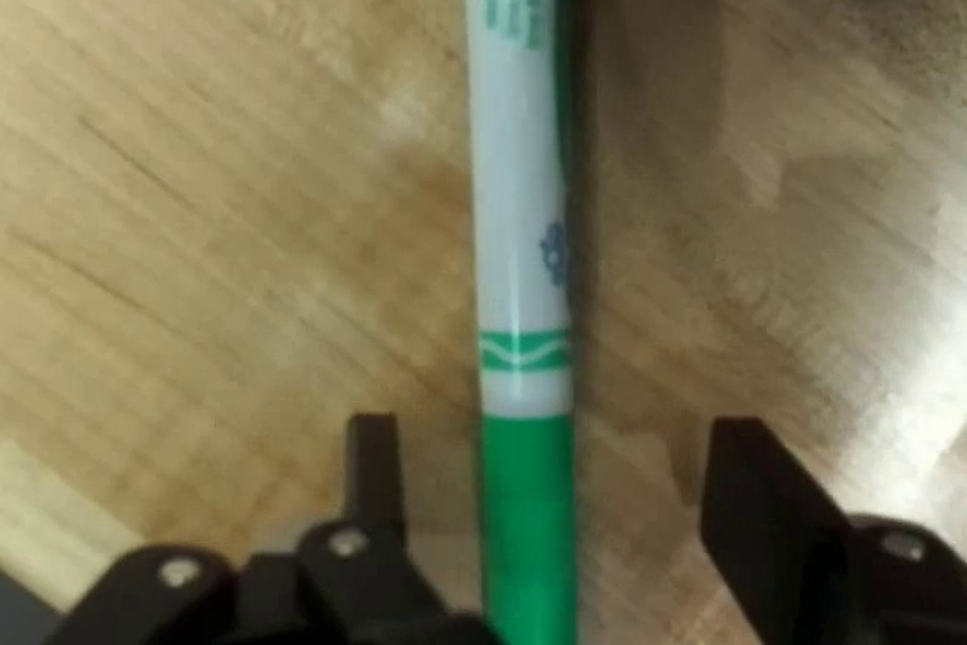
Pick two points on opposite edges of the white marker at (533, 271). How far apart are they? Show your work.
Actual size ~ 1.5 cm
Edge pixels: (474, 273), (573, 270)
Size in the image = sqrt((573 - 474)**2 + (273 - 270)**2) = 99 px
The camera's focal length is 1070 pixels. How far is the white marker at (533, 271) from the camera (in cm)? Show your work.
Distance = focal length * actual size / size in the image = 1070 * 1.5 / 99 = 16.2 cm
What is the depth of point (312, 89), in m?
0.173
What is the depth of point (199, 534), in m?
0.186
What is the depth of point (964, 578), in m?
0.119
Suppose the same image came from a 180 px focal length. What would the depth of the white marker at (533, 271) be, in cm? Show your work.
Distance = focal length * actual size / size in the image = 180 * 1.5 / 99 = 2.7 cm
